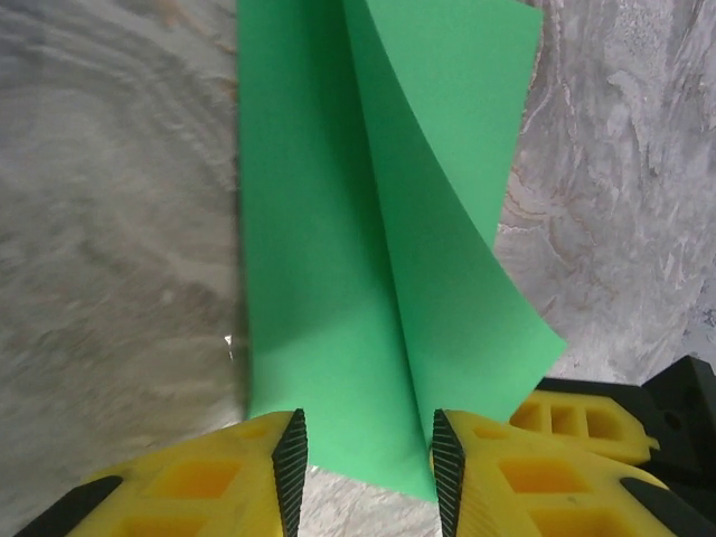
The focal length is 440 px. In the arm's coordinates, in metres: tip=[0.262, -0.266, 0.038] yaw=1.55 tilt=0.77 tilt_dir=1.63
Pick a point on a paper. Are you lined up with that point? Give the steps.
Paper: at (337, 224)
Spot straight below the gripper: (302, 383)
Error right in the picture ≈ 0.011 m
Error up in the picture ≈ 0.039 m
Picture right, in the arm's axes = (cos(yaw), sin(yaw)) = (cos(1.55), sin(1.55)) = (0.021, 1.000)
Picture up, in the arm's axes = (-sin(yaw), cos(yaw)) = (-1.000, 0.021)
Move = error right · picture right + error up · picture up = 0.011 · (0.021, 1.000) + 0.039 · (-1.000, 0.021) = (-0.039, 0.012) m
Goal = tip + move = (0.262, -0.266) + (-0.039, 0.012) = (0.223, -0.254) m
Distance to move = √((-0.039)² + 0.012²) = 0.041 m
Lined up (within 0.02 m)? 0.041 ≥ 0.02, so no
